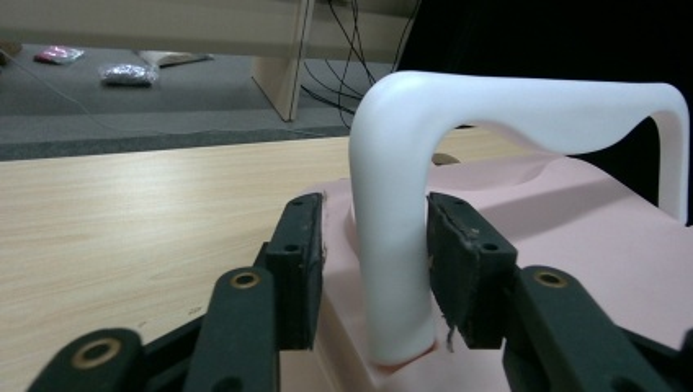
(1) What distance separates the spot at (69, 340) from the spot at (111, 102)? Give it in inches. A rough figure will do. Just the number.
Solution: 66
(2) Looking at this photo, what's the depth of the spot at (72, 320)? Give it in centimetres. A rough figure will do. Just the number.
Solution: 23
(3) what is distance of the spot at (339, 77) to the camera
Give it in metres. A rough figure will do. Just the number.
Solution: 2.12
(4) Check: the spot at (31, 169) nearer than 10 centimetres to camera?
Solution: no
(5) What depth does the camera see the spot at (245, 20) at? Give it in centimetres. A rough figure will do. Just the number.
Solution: 137
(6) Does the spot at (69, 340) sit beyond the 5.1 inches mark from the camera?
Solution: yes
